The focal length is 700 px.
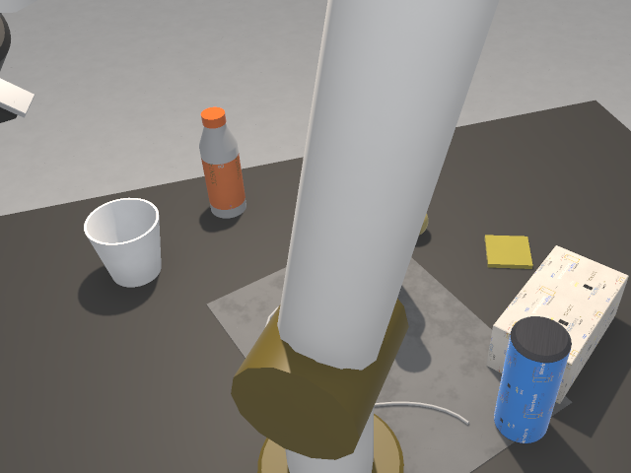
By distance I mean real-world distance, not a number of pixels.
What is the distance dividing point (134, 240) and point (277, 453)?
310 millimetres

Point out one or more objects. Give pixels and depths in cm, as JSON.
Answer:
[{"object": "cup", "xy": [122, 227], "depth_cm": 89.3}, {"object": "can", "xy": [530, 378], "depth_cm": 61.2}, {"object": "bottle", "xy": [221, 166], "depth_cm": 91.0}, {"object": "box", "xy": [566, 302], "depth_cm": 72.9}]

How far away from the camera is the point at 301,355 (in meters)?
0.485

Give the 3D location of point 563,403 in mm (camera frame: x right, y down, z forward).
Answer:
(256, 172, 713)

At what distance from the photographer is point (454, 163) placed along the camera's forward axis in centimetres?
103.9

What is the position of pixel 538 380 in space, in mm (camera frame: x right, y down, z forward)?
(197, 127, 610)

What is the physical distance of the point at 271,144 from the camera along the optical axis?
2.482 metres

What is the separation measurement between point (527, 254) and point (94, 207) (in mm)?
596

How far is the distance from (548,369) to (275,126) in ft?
6.775

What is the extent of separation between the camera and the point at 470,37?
310 millimetres

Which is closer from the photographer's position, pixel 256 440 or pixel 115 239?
pixel 256 440

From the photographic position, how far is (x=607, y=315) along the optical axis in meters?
0.742

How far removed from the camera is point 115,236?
0.894 metres

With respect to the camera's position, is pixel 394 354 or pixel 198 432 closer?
pixel 394 354

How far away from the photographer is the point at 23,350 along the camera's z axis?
0.809 metres

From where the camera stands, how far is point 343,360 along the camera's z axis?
1.566 feet

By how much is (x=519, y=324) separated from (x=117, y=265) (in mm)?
474
